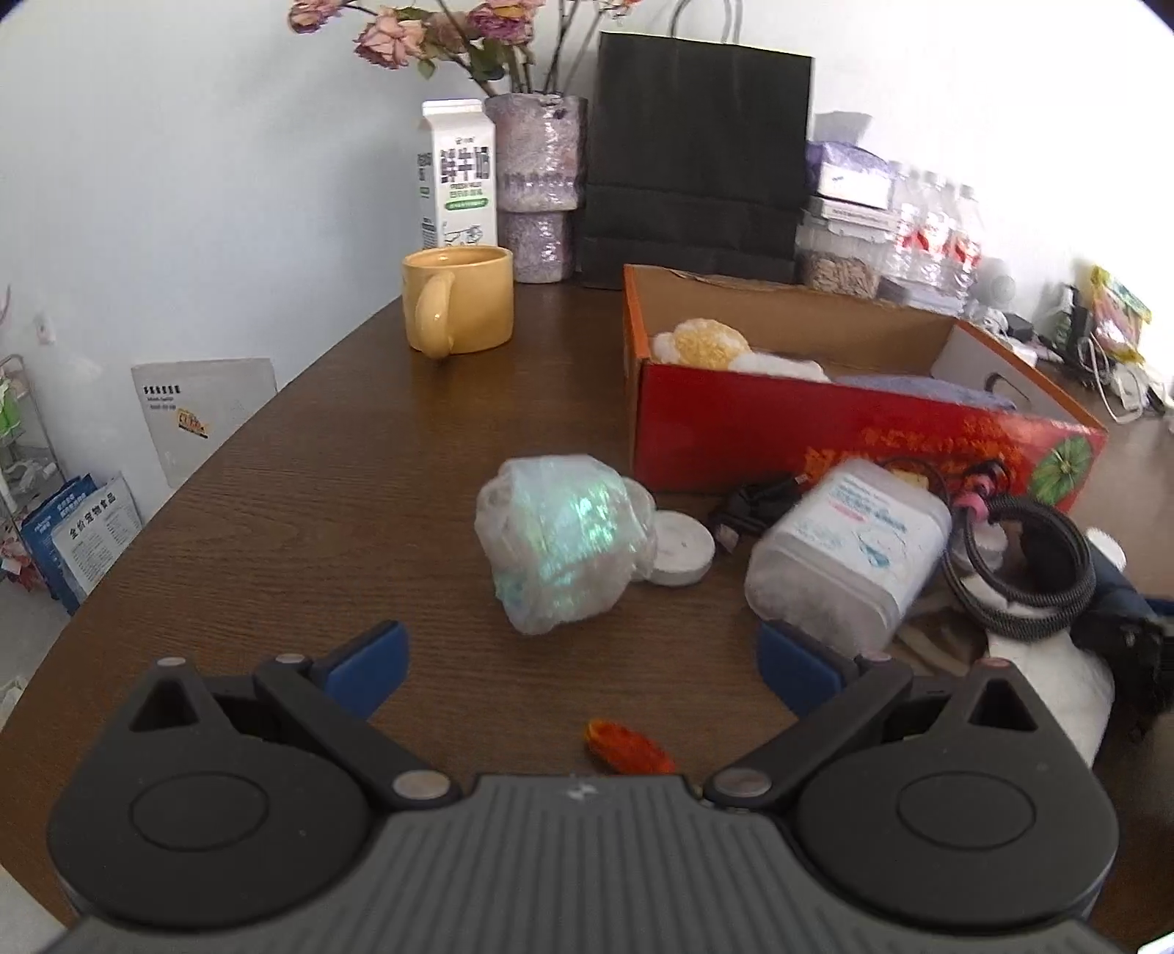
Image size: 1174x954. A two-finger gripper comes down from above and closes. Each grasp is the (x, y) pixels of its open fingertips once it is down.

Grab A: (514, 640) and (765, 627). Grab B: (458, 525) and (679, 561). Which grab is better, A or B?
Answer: B

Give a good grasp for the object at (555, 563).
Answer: [[456, 553], [675, 540]]

